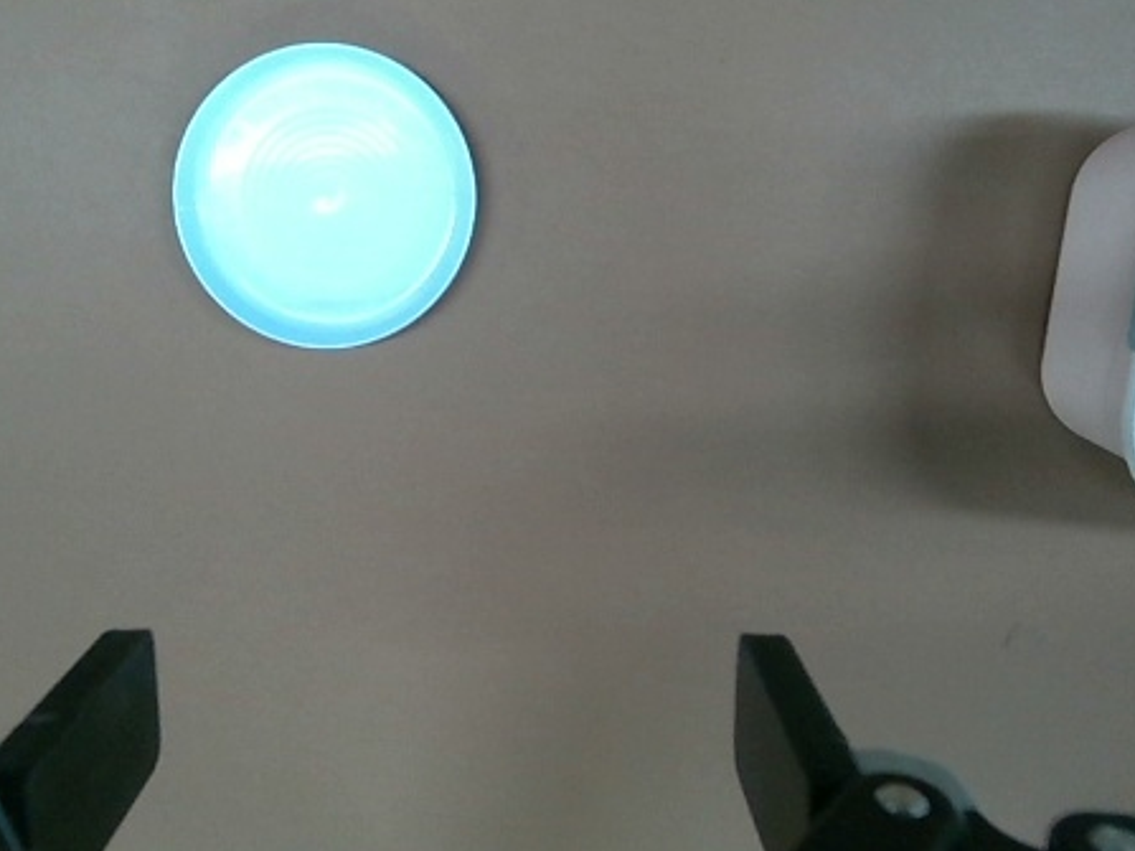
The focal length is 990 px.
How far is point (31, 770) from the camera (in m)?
0.115
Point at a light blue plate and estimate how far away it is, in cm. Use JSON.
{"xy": [323, 174], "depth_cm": 60.9}
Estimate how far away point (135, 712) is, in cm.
14.4
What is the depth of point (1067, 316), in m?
0.586
